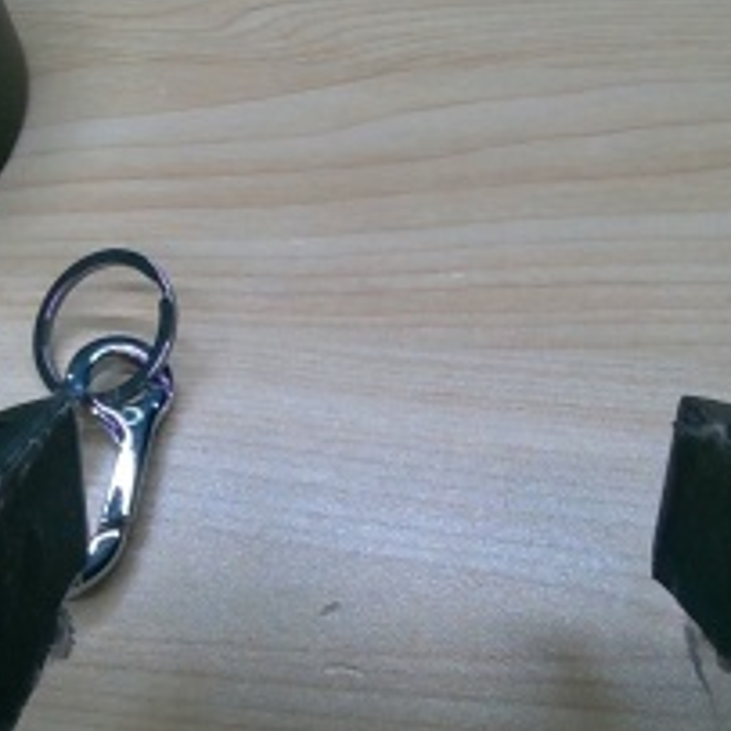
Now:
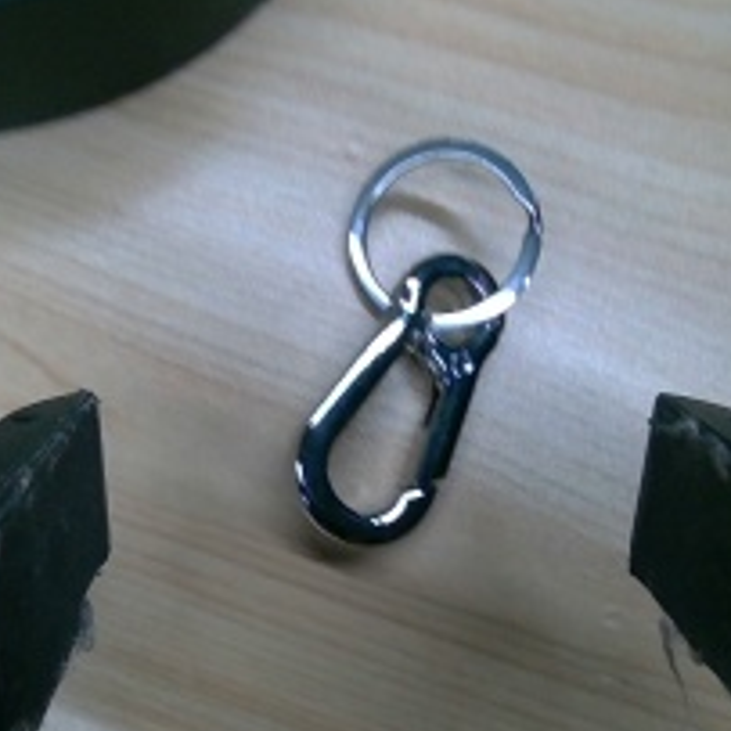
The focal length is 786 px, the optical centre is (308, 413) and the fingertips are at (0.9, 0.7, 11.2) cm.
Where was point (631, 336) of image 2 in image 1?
[302, 368]
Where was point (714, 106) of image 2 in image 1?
[339, 191]
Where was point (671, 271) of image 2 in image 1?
[326, 311]
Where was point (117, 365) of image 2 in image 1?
out of view
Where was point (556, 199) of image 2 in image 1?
[216, 285]
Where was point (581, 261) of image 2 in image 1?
[244, 324]
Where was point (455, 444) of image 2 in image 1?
[142, 489]
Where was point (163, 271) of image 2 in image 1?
out of view
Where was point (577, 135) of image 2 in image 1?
[230, 239]
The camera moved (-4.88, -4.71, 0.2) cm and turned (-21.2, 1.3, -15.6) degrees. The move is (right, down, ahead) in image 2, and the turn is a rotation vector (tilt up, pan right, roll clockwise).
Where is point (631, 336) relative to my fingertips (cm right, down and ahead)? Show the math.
Match in image 1: (302, 368)
Lens distortion: small
Without the rotation = (302, 368) rotated by (21.2, -1.3, 15.6) degrees = (339, 57)
Disparity in x = 339 - 631 = -292 px
Pixels from centre = 339 - 308 = 31 px
Depth = (focal length * move right - pixels from centre * move ahead) / disparity = (786 * (-4.88) - 31 * 0.2) / (-292) = (-3835.68 - 6.2) / (-292) = -3841.88 / (-292) = 13.2 cm
Right of the camera = (x - centre x) * depth / focal length = (631 - 308) * 13.2 / 786 = 5.4 cm
Down from the camera = (y - centre y) * depth / focal length = (336 - 413) * 13.2 / 786 = -1.3 cm
Offset = (right, down, depth) - fingertips = (5.4, -1.3, 13.2) - (0.9, 0.7, 11.2) = (4.5, -2.0, 2.0) cm
If I closed now, would that point be between the fingertips? no
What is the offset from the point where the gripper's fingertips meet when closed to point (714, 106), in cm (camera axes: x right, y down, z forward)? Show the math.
Match in image 1: (339, 191)
Lens distortion: small
Without the rotation = (339, 191) rotated by (21.2, -1.3, 15.6) degrees = (441, -154)
Disparity in x = 441 - 714 = -273 px
Pixels from centre = 441 - 308 = 133 px
Depth = (focal length * move right - pixels from centre * move ahead) / disparity = (786 * (-4.88) - 133 * 0.2) / (-273) = (-3835.68 - 26.6) / (-273) = -3862.28 / (-273) = 14.1 cm
Right of the camera = (x - centre x) * depth / focal length = (714 - 308) * 14.1 / 786 = 7.3 cm
Down from the camera = (y - centre y) * depth / focal length = (106 - 413) * 14.1 / 786 = -5.5 cm
Offset = (right, down, depth) - fingertips = (7.3, -5.5, 14.1) - (0.9, 0.7, 11.2) = (6.4, -6.2, 2.9) cm
If I closed now, would that point be between the fingertips? no
